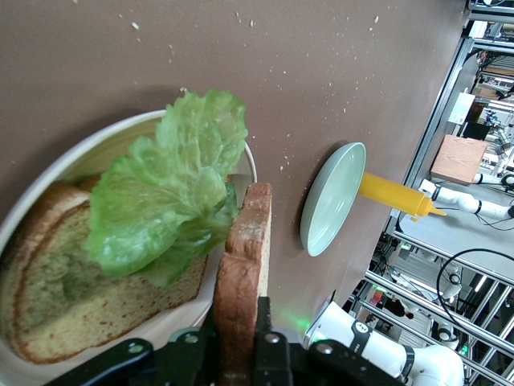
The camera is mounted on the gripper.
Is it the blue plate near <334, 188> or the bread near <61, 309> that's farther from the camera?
the blue plate
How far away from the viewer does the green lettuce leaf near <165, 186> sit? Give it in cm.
approximately 14.7 cm
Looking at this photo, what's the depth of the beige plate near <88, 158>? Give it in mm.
approximately 161 mm
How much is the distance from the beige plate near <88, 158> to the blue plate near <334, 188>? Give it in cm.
approximately 43.4 cm
